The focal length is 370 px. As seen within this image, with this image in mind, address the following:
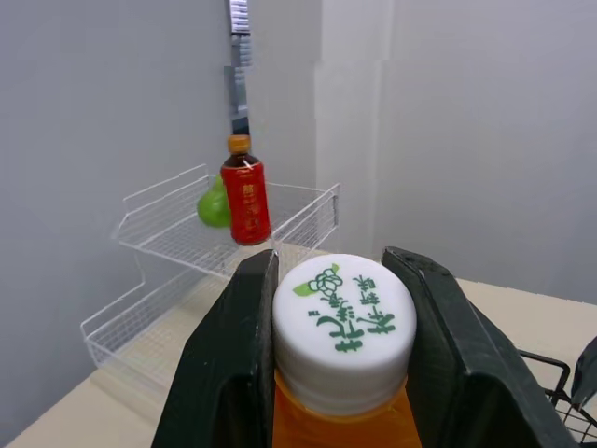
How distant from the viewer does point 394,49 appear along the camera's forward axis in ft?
3.271

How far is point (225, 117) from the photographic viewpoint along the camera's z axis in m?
0.925

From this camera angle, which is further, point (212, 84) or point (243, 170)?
point (212, 84)

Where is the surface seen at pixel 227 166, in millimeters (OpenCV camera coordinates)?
(-98, -76, 489)

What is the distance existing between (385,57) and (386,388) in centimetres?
109.2

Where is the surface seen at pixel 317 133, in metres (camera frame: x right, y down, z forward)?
(0.041, -0.216, 0.874)

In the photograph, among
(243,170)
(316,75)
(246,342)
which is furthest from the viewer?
(316,75)

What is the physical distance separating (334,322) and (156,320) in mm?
619

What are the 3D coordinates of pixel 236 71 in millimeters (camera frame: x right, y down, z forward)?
(-163, -388, 929)

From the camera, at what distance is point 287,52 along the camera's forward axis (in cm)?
82.6

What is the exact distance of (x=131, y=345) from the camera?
1.887 ft

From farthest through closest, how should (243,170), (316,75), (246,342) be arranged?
1. (316,75)
2. (243,170)
3. (246,342)

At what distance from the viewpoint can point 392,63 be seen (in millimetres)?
1018

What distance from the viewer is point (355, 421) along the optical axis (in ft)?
0.248

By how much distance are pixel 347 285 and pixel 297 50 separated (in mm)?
835

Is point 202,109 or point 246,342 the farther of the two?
point 202,109

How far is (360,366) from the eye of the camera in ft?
0.224

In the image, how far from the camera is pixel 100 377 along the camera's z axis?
528 mm

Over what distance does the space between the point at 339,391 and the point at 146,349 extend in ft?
1.898

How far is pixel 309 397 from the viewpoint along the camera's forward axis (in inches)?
2.96

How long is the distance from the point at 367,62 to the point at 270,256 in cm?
106.1

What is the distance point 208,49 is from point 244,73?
9.9 cm

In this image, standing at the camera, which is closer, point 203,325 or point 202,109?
point 203,325
